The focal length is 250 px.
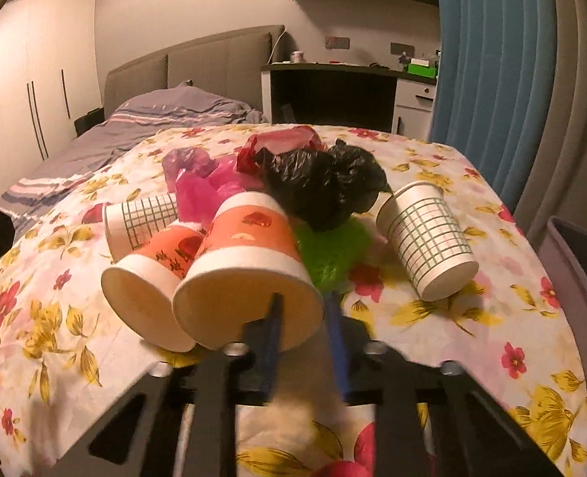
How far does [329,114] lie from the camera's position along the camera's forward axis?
1468 millimetres

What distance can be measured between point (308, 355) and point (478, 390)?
111 mm

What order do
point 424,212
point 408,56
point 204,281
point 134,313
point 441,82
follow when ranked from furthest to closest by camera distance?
1. point 408,56
2. point 441,82
3. point 424,212
4. point 134,313
5. point 204,281

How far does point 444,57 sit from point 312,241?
3.965ft

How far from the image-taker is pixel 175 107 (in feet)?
4.453

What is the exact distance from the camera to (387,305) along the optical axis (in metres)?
0.175

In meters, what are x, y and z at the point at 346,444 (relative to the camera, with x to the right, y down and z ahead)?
(0.027, 0.112, 0.101)

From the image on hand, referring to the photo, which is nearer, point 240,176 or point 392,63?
point 240,176

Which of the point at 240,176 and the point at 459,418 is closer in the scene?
the point at 459,418

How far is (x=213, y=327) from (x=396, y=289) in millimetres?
141

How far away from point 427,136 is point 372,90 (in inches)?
15.50

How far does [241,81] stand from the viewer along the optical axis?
55.36 inches

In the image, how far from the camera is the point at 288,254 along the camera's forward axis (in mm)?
114

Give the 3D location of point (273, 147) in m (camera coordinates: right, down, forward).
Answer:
(-0.016, -0.068, 0.181)

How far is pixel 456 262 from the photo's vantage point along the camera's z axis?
14.1 cm

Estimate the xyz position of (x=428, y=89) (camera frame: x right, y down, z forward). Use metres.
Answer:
(0.675, -0.762, 0.984)

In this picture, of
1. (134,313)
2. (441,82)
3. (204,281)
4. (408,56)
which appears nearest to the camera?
(204,281)

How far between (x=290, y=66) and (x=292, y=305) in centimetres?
137.9

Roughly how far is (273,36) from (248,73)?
0.335 metres

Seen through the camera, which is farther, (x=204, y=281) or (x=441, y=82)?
(x=441, y=82)

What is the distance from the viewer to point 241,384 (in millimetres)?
66

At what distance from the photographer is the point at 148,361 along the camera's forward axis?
0.457ft

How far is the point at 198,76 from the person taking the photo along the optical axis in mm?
1452
